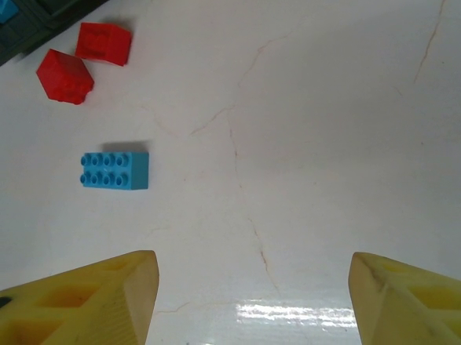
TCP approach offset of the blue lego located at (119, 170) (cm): 15.4
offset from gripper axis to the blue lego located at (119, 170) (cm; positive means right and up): [-11.1, -5.3]
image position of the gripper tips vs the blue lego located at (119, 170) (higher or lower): lower
